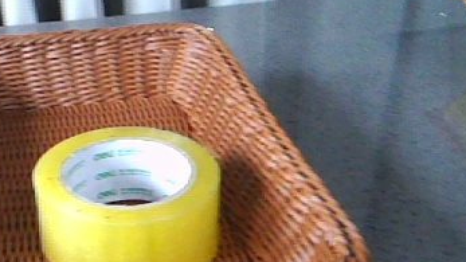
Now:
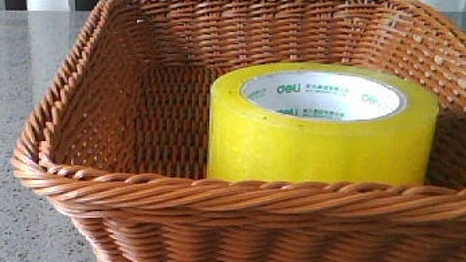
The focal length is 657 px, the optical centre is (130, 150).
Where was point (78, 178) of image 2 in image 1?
out of view
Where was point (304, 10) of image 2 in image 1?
[118, 45]
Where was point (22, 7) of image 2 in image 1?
out of view
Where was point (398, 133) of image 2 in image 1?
[186, 212]
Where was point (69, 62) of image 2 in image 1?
out of view
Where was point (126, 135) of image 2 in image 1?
out of view
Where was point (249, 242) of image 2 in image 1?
out of view
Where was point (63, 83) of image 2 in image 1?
out of view
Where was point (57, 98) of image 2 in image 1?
out of view
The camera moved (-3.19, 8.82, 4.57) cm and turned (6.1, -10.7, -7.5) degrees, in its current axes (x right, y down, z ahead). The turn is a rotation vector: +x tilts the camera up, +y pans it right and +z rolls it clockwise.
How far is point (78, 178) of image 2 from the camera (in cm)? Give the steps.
Same point in image 1: out of view, so can't triangulate
Depth by eye ≈ 25.2 cm
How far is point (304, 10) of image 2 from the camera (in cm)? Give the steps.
Same point in image 1: (118, 45)
Lens distortion: small
Without the rotation = (118, 45) rotated by (-6.1, 10.7, 7.5) degrees = (250, 122)
Shift in y = 122 - 10 = 112 px
Pixels from centre = 122 - 150 = -28 px
Depth = (focal length × move down - pixels from centre × move ahead) / shift = (657 × 8.82 - (-28) × 4.57) / 112 = (5794.74 - (-127.96)) / 112 = 5922.7 / 112 = 52.9 cm
